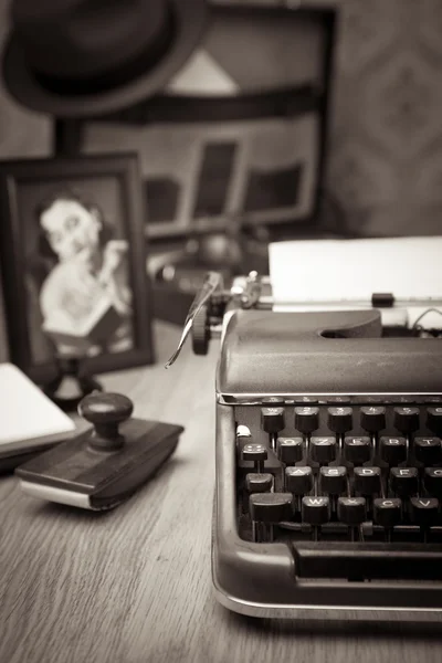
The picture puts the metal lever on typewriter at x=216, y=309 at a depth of 759 millimetres.
